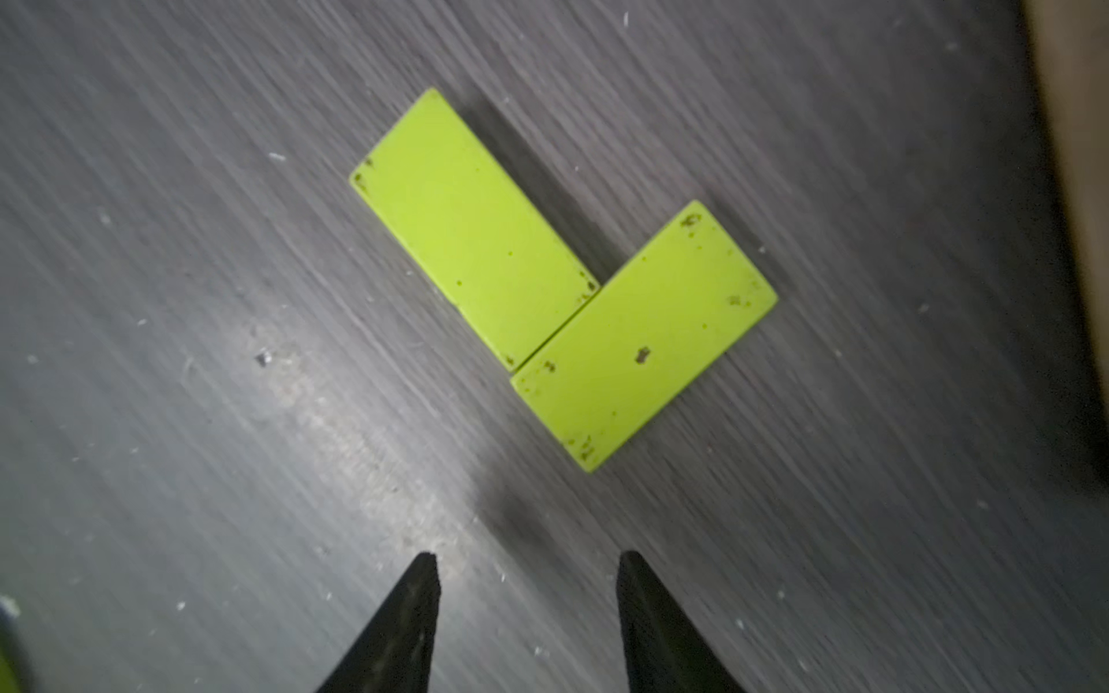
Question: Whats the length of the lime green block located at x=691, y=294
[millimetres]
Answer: 59 millimetres.

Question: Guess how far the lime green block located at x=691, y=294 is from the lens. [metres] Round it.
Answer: 0.09 metres.

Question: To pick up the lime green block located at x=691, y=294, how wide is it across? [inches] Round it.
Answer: 1 inch.

